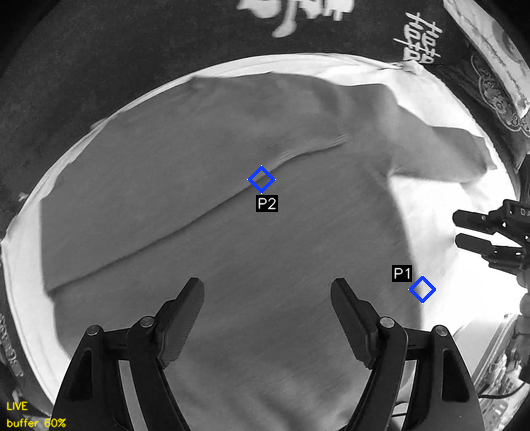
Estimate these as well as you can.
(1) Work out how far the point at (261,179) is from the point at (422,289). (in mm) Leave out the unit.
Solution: 255
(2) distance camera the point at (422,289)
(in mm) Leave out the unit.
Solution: 200
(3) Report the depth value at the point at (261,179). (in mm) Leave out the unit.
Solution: 220
